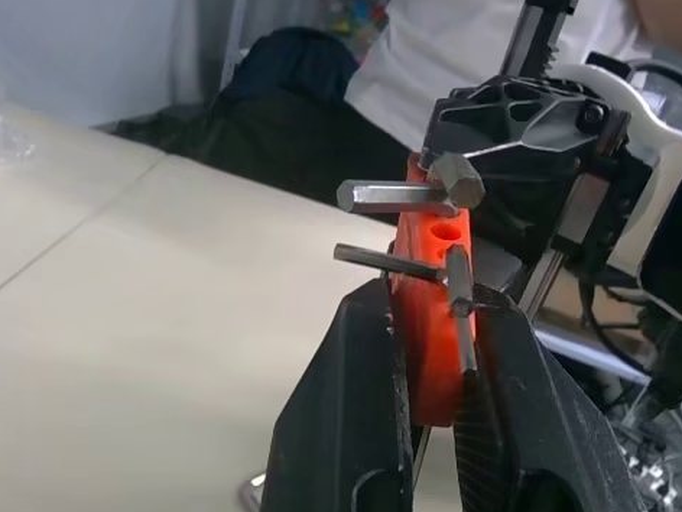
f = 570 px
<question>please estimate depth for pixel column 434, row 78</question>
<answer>That's 75.8 centimetres.</answer>
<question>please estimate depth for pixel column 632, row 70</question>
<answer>That's 19.2 centimetres.</answer>
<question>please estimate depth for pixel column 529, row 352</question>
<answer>That's 7.3 centimetres.</answer>
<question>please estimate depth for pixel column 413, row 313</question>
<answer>That's 8.1 centimetres.</answer>
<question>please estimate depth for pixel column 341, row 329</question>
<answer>That's 7.9 centimetres.</answer>
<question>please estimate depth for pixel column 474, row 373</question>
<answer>That's 7.2 centimetres.</answer>
